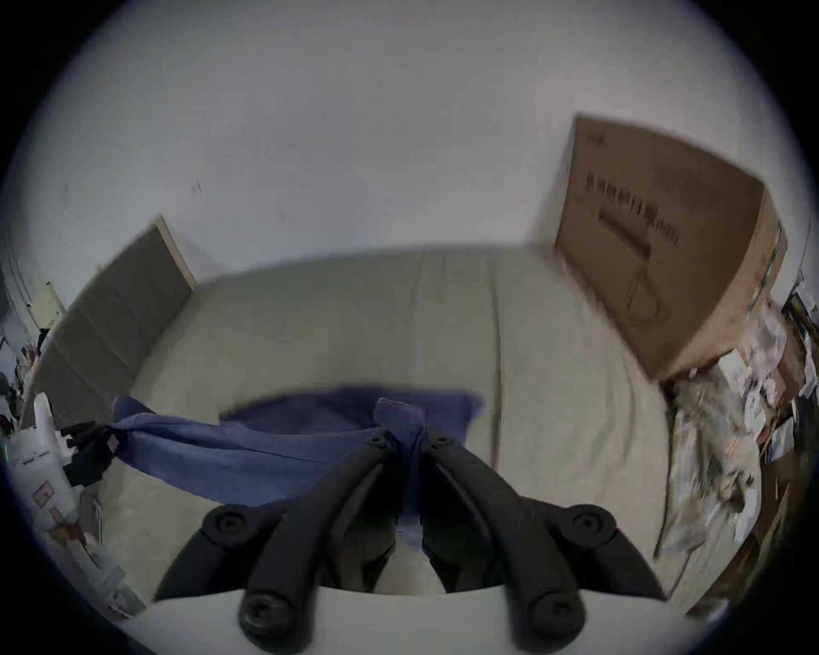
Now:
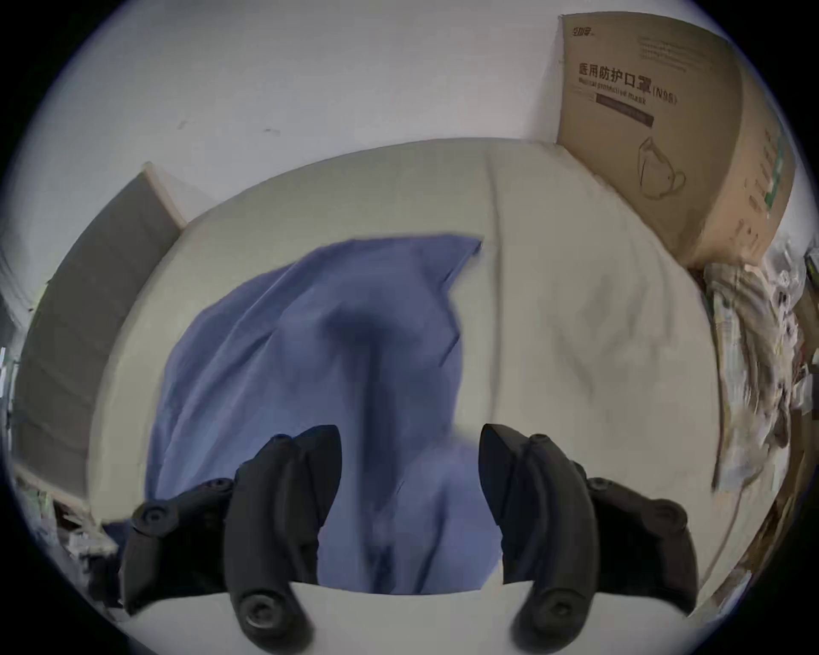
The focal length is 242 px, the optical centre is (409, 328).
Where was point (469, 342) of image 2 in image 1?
hidden
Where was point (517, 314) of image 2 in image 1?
[508, 461]
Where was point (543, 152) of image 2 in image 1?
[542, 264]
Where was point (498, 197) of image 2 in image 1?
[501, 338]
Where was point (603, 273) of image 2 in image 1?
[578, 414]
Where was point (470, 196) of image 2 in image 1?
[478, 337]
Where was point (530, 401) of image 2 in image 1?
hidden
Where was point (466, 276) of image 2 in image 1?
[473, 429]
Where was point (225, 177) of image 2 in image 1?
[238, 248]
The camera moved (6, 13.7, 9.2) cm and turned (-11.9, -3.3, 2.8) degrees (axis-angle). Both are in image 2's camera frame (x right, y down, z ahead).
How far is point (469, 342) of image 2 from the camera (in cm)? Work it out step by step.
In image 1: hidden, so can't triangulate
Estimated depth ~ 22.5 cm
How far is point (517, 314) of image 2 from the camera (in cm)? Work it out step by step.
In image 1: (508, 461)
Lens distortion: too large to triangulate
Estimated depth ~ 23.3 cm
